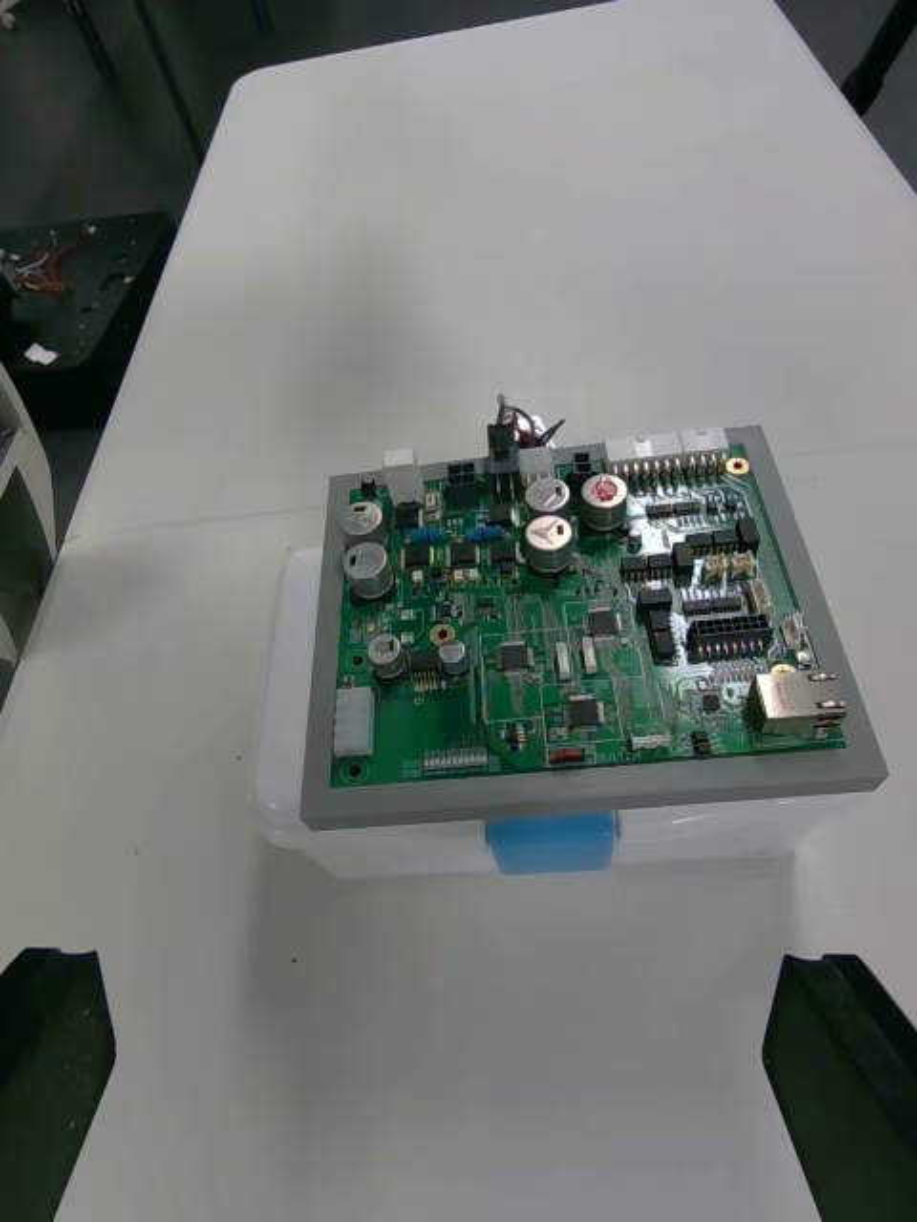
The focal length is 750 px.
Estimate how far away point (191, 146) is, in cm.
240.4
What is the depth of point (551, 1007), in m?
0.34
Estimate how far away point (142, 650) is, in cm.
48.5
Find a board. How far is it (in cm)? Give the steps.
Pixel: (505, 711)
Opposite edges: (338, 634), (793, 597)
Span in pixels = sqrt((793 - 338)^2 + (634 - 597)^2) = 457 px
Physical span: about 17.1 cm
Depth = focal length * physical span / span in pixels = 750 * 17.1 / 457 = 28.1 cm
